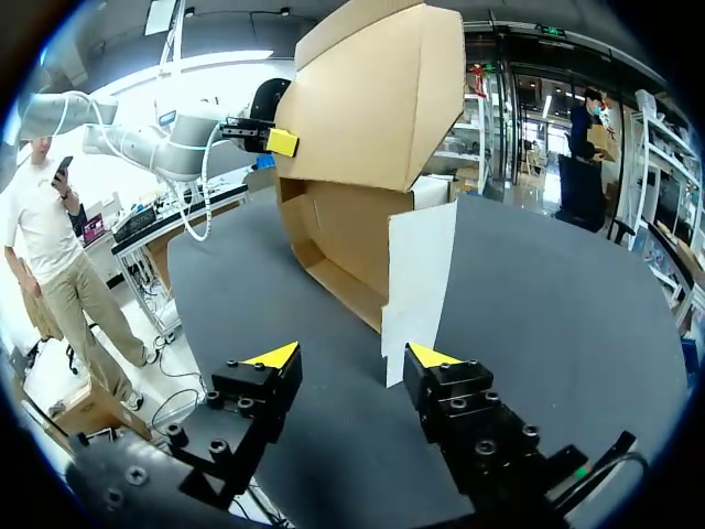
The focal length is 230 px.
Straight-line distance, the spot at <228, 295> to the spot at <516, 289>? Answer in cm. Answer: 37.1 centimeters.
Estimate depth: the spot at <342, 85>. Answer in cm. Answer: 14.1 centimeters.
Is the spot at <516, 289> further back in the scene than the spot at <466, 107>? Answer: Nope.
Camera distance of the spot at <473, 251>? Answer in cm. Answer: 31.9 centimeters.
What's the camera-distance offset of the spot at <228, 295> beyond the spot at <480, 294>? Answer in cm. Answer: 4.1 centimeters.
